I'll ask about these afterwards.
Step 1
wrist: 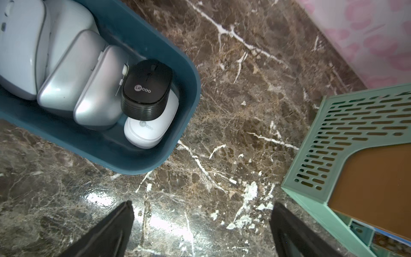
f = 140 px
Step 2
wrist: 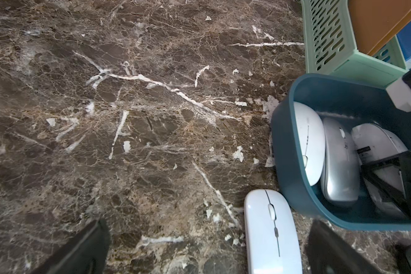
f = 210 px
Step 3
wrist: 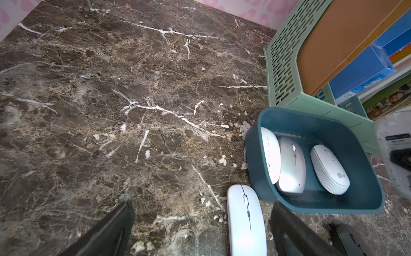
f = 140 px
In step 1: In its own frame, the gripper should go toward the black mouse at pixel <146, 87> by 7.3 centimetres left and 4.6 centimetres up.
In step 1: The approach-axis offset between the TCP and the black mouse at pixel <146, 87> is 13.5 centimetres.
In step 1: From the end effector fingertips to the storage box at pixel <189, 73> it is 17.6 centimetres.
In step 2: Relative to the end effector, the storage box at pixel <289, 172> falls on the right.
